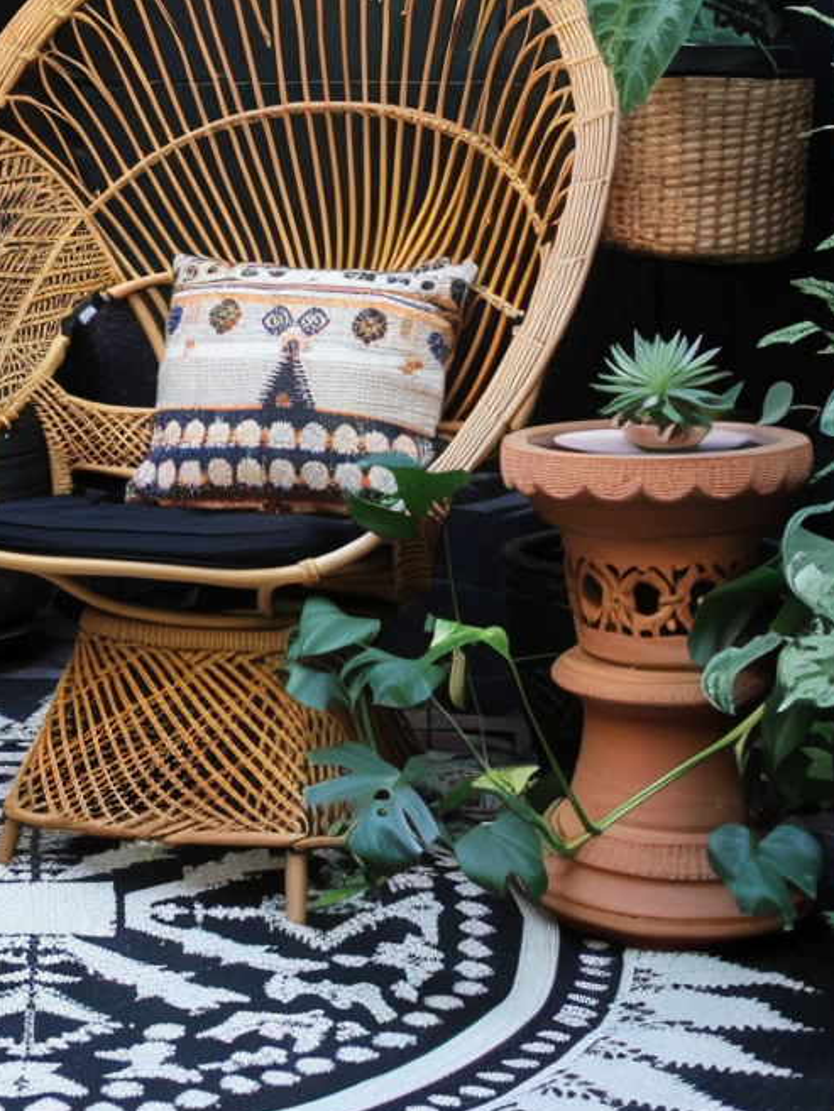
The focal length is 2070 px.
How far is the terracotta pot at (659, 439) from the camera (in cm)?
242.6
